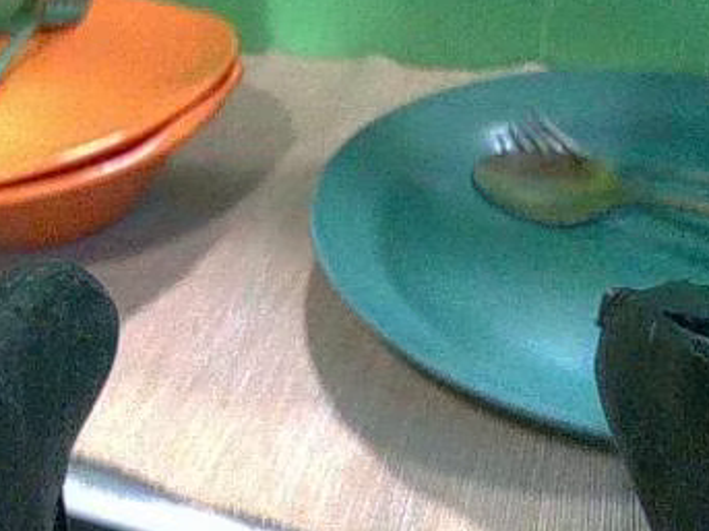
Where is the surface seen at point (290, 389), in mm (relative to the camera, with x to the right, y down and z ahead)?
(-21, 39, 270)

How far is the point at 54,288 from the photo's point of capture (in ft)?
0.289

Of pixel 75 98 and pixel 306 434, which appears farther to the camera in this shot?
pixel 75 98

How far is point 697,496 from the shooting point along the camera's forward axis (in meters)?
0.082

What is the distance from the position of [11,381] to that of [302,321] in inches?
8.83

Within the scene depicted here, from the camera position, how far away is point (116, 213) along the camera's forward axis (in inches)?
13.14

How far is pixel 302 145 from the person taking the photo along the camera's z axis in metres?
0.400

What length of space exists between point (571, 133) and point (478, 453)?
0.170m

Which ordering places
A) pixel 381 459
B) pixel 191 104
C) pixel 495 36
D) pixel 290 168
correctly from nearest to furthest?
pixel 381 459
pixel 191 104
pixel 290 168
pixel 495 36

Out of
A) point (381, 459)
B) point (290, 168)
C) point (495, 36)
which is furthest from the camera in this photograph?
point (495, 36)

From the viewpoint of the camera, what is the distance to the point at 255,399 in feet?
0.875

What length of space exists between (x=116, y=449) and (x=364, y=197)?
127mm

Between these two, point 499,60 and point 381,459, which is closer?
point 381,459

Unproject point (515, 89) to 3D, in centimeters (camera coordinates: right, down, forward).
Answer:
(7.1, -7.8, 37.8)

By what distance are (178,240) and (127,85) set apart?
0.069 m

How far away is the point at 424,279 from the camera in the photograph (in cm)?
29.2

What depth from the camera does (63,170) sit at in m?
0.277

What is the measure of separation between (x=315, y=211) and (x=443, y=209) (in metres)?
0.055

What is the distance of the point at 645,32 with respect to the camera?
1.403ft

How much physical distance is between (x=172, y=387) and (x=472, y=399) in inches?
3.74

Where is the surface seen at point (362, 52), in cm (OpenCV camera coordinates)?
(0.4, -12.0, 47.4)

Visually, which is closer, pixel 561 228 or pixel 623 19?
pixel 561 228

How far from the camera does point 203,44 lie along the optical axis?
0.360m
